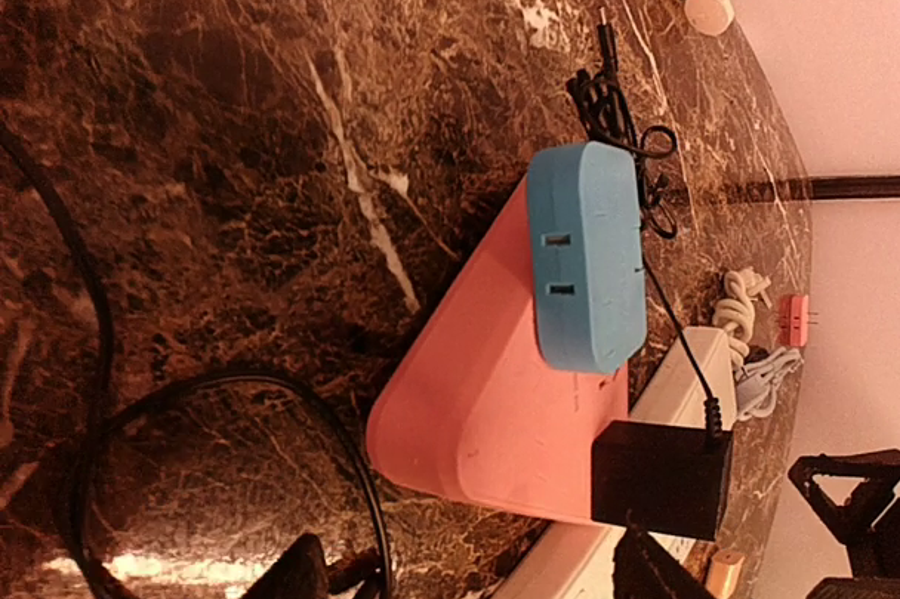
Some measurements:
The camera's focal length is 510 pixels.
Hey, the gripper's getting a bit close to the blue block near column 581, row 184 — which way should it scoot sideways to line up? right
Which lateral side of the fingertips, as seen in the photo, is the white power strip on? right
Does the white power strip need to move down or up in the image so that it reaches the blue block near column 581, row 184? up
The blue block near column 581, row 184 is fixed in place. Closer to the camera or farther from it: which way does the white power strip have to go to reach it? closer
